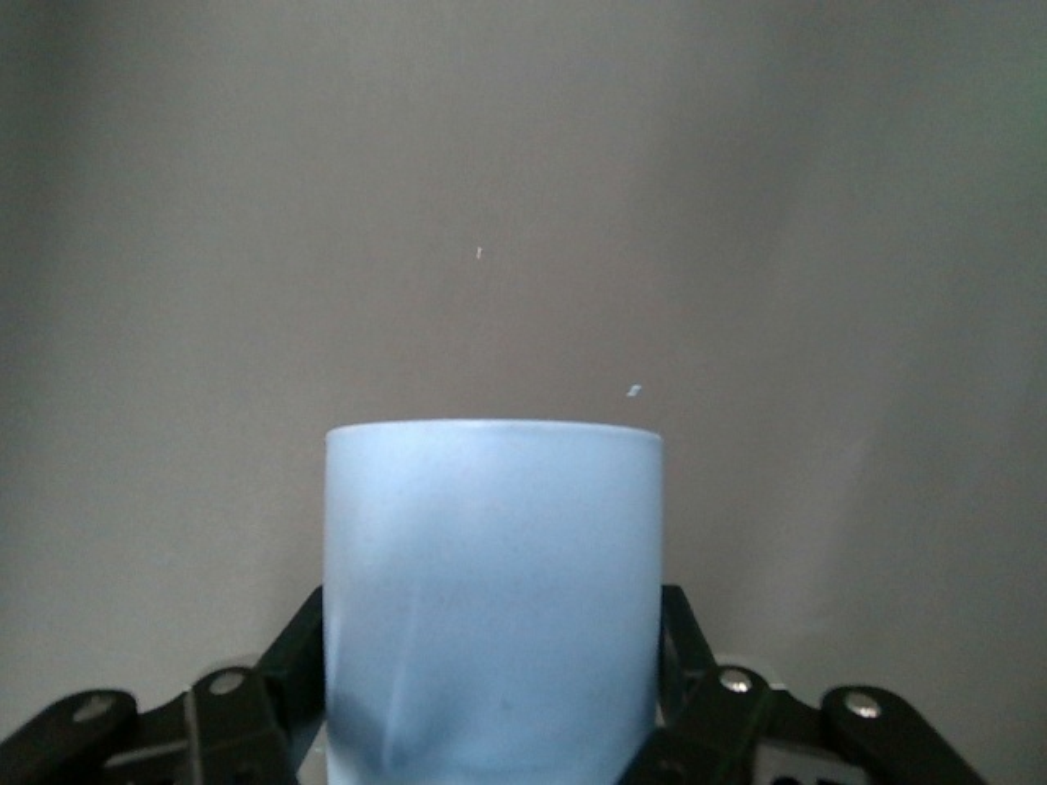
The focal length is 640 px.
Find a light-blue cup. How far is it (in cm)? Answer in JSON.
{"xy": [493, 547], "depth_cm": 10.1}
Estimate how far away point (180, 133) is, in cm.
44.6
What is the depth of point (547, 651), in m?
0.102
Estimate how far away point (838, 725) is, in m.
0.101
